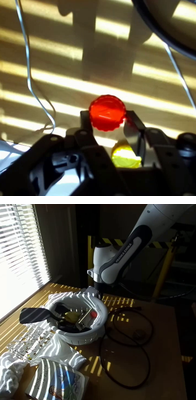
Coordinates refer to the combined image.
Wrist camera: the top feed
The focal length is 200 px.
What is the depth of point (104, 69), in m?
0.179
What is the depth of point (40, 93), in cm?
18.9
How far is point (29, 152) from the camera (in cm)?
10.6
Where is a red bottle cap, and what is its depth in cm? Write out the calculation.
Position in the image: (107, 113)
Endpoints: (105, 94), (110, 131)
Span in pixels = sqrt((110 - 105)**2 + (131 - 94)**2) = 37 px
Physical span ~ 3.0 cm
Depth = focal length * physical span / span in pixels = 200 * 3.0 / 37 = 16.2 cm
